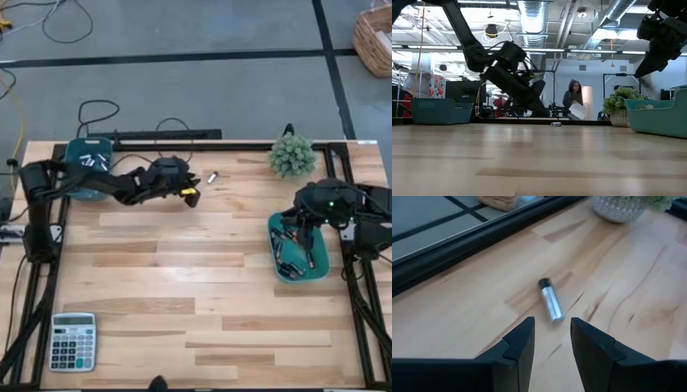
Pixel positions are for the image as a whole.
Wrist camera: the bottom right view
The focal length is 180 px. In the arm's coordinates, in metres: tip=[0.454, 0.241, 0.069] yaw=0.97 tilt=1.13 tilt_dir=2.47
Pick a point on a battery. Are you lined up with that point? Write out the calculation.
Battery: pixel (549, 302)
Going straight down, the gripper lands at: (540, 361)
Offset right in the image ≈ 0.007 m
Offset up in the image ≈ 0.052 m
Image right, in the arm's axes = (cos(yaw), sin(yaw)) = (cos(0.97), sin(0.97)) = (0.565, 0.825)
Image up, in the arm's axes = (-sin(yaw), cos(yaw)) = (-0.825, 0.565)
Move = offset right × image right + offset up × image up = 0.007 × (0.565, 0.825) + 0.052 × (-0.825, 0.565) = (-0.039, 0.035) m
Target = tip + move = (0.454, 0.241) + (-0.039, 0.035) = (0.415, 0.276) m
Length of the move = √((-0.039)² + 0.035²) = 0.052 m
Lined up (within 0.02 m)? 0.052 ≥ 0.02, so no
